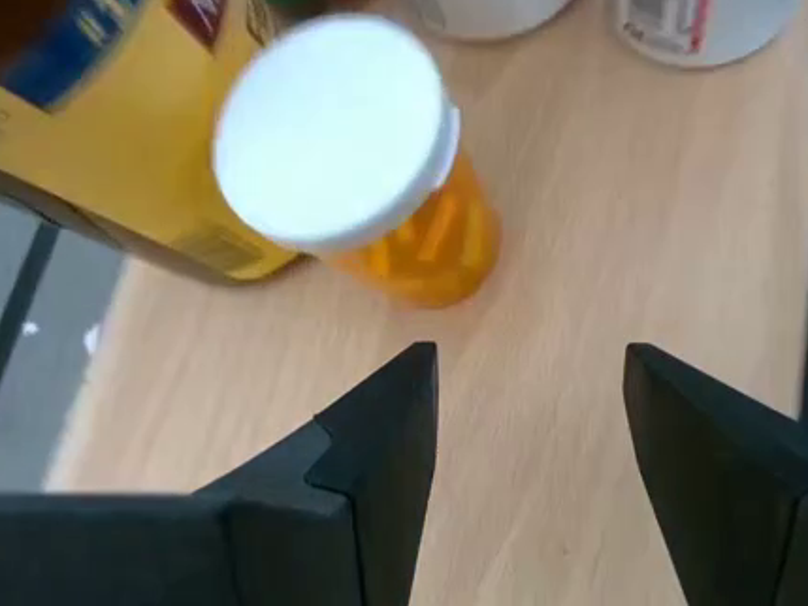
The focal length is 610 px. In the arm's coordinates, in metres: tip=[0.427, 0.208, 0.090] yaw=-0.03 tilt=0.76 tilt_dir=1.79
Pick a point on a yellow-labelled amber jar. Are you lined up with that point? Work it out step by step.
Yellow-labelled amber jar: pixel (78, 98)
Where the gripper would land if lowered vertically: (558, 411)
Gap right in the image ≈ -0.068 m
Gap up in the image ≈ 0.041 m
Image right, in the arm's axes = (cos(yaw), sin(yaw)) = (cos(-0.03), sin(-0.03)) = (1.000, -0.030)
Image up, in the arm's axes = (-sin(yaw), cos(yaw)) = (0.030, 1.000)
Move = gap right × image right + gap up × image up = -0.068 × (1.000, -0.030) + 0.041 × (0.030, 1.000) = (-0.067, 0.043) m
Goal = tip + move = (0.427, 0.208) + (-0.067, 0.043) = (0.360, 0.251) m
Length of the move = √((-0.067)² + 0.043²) = 0.080 m
Lined up (within 0.02 m)? 0.080 ≥ 0.02, so no
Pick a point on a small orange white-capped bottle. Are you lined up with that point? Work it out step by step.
Small orange white-capped bottle: pixel (364, 166)
Where the gripper would land if lowered vertically: (558, 411)
Gap right in the image ≈ -0.024 m
Gap up in the image ≈ 0.031 m
Image right, in the arm's axes = (cos(yaw), sin(yaw)) = (cos(-0.03), sin(-0.03)) = (1.000, -0.030)
Image up, in the arm's axes = (-sin(yaw), cos(yaw)) = (0.030, 1.000)
Move = gap right × image right + gap up × image up = -0.024 × (1.000, -0.030) + 0.031 × (0.030, 1.000) = (-0.023, 0.032) m
Goal = tip + move = (0.427, 0.208) + (-0.023, 0.032) = (0.404, 0.240) m
Length of the move = √((-0.023)² + 0.032²) = 0.039 m
Lined up (within 0.02 m)? 0.039 ≥ 0.02, so no
